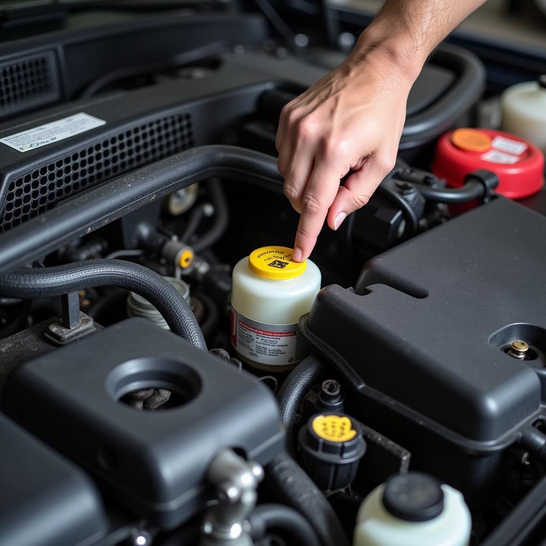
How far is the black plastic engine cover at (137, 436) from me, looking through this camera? Its depth is about 0.770 m.
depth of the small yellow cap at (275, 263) 1.010 m from the camera.
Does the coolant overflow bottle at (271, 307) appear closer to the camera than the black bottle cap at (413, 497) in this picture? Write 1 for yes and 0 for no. 0
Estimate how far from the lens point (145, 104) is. The depth is 1.179 m.
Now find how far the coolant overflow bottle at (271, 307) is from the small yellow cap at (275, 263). About 0.044 m apart.
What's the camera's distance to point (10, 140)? Point (10, 140) sits about 1.086 m away.
